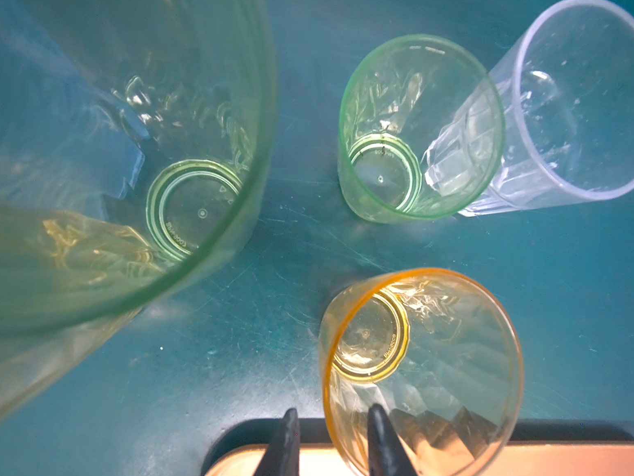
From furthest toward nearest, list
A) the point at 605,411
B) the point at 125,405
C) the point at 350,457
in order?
the point at 605,411 → the point at 125,405 → the point at 350,457

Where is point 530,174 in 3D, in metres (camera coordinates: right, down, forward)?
(0.099, -0.027, 0.124)

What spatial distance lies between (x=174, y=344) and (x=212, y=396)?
1.58 inches

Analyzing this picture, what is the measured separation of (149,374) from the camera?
0.563ft

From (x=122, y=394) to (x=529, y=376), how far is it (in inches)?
11.45

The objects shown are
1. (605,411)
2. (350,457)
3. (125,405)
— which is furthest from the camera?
(605,411)

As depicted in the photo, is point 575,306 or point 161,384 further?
point 575,306

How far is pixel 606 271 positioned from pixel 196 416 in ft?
1.096

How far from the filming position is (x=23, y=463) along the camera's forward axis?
0.160 m

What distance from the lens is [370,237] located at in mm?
195

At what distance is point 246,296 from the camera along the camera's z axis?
0.597 feet

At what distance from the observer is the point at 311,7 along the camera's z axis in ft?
0.668

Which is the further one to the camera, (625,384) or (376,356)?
(625,384)

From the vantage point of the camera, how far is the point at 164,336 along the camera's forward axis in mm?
175

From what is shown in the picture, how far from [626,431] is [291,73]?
381mm

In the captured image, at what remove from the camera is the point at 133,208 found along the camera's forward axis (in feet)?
0.582

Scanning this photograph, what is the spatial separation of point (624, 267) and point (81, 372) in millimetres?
412

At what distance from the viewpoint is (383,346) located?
186 mm

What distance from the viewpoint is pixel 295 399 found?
18.0 centimetres

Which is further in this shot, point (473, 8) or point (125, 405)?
point (473, 8)

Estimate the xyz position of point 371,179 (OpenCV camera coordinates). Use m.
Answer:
(0.040, -0.038, 0.198)

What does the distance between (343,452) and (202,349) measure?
0.113 meters

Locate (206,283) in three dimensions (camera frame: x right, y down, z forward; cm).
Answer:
(-7.1, 2.8, 18.0)
